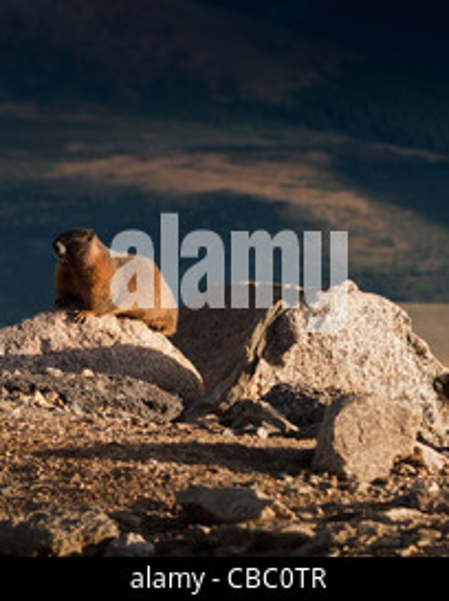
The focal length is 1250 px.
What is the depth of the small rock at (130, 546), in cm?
707.8
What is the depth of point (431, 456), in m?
9.918
